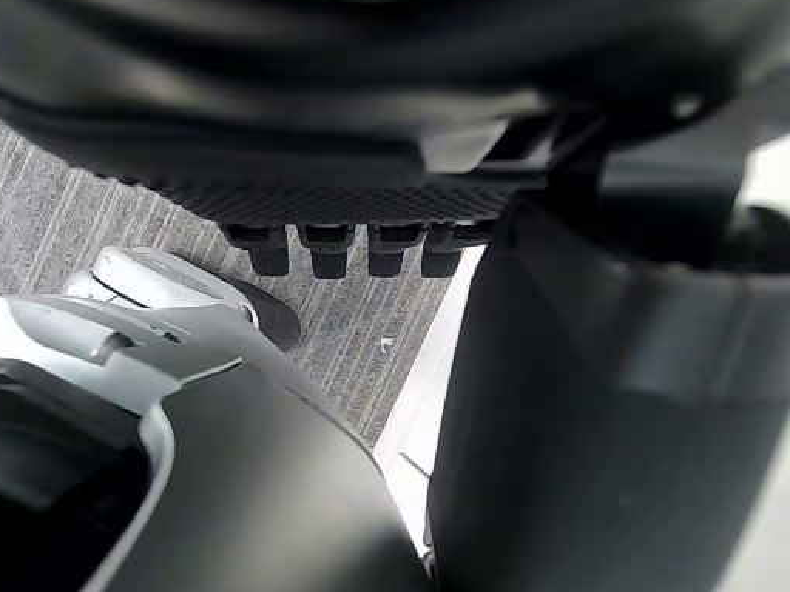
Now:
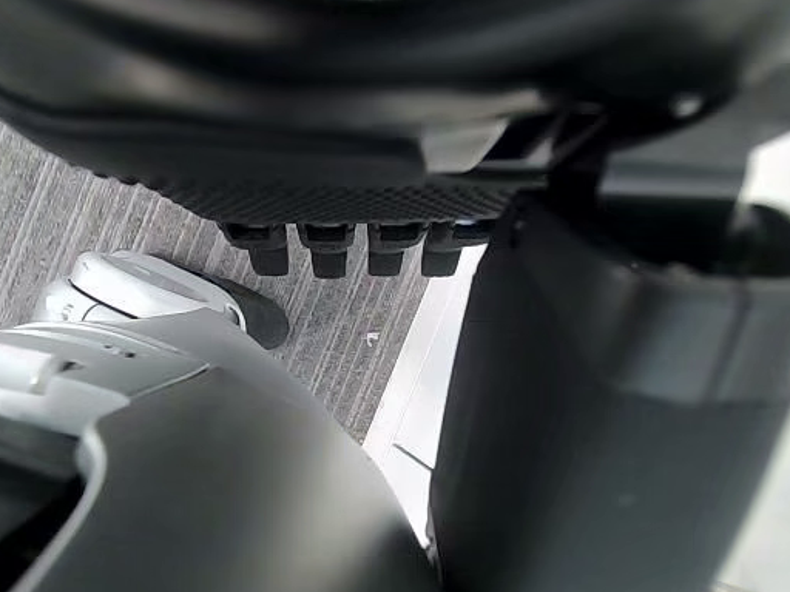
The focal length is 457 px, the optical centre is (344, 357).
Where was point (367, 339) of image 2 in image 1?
[381, 345]
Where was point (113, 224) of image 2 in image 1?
[135, 223]
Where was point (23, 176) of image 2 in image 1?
[55, 177]
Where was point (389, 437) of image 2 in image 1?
[396, 445]
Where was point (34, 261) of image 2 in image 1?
[60, 257]
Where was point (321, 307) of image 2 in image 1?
[335, 311]
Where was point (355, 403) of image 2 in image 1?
[366, 409]
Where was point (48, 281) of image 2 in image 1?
[72, 273]
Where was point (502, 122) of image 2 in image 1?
on the gripper
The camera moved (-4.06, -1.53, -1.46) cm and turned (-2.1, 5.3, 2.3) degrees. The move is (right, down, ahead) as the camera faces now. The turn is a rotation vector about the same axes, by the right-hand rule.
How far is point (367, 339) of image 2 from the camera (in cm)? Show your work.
Match in image 1: (381, 345)
Lens distortion: small
Without the rotation = (381, 345) rotated by (2.1, -5.3, -2.3) degrees = (338, 328)
Shift in x = 338 - 367 = -29 px
Pixels from centre = 338 - 344 = -6 px
Depth = (focal length × move right - pixels from centre × move ahead) / shift = (457 × (-4.06) - (-6) × (-1.46)) / (-29) = (-1855.42 - 8.76) / (-29) = -1864.18 / (-29) = 64.3 cm
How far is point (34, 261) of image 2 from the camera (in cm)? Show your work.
Match in image 1: (60, 257)
Lens distortion: small
Without the rotation = (60, 257) rotated by (2.1, -5.3, -2.3) degrees = (-10, 245)
Shift in x = -10 - 34 = -44 px
Pixels from centre = -10 - 344 = -354 px
Depth = (focal length × move right - pixels from centre × move ahead) / shift = (457 × (-4.06) - (-354) × (-1.46)) / (-44) = (-1855.42 - 516.84) / (-44) = -2372.26 / (-44) = 53.9 cm
